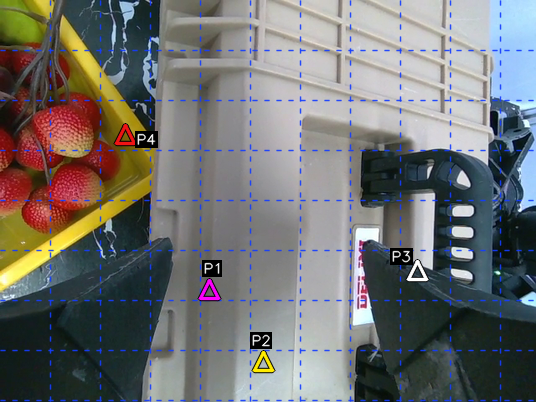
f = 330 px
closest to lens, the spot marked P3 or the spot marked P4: the spot marked P3
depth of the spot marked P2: 145 mm
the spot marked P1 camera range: 146 mm
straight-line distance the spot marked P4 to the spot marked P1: 189 mm
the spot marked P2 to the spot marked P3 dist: 82 mm
